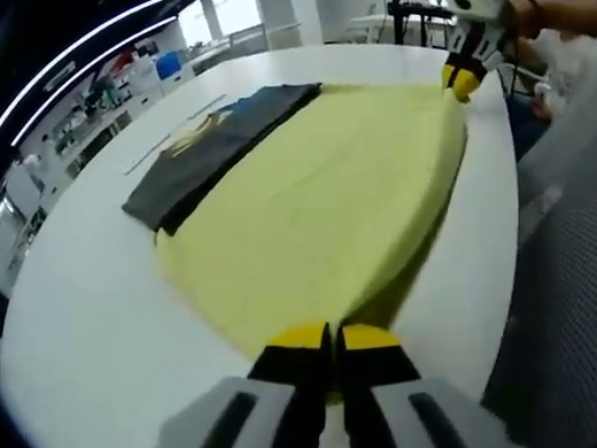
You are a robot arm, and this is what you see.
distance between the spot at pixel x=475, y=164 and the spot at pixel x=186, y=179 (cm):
32.2
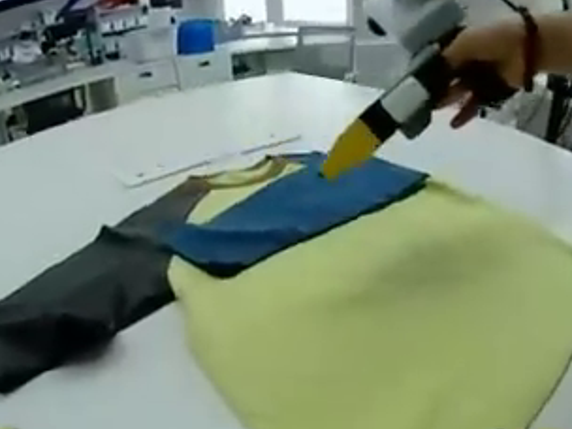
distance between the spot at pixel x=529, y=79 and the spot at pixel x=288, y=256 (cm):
25.7
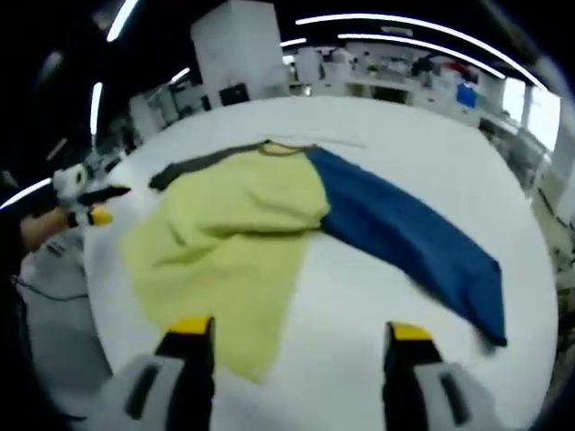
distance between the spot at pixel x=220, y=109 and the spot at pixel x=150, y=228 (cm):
122.3
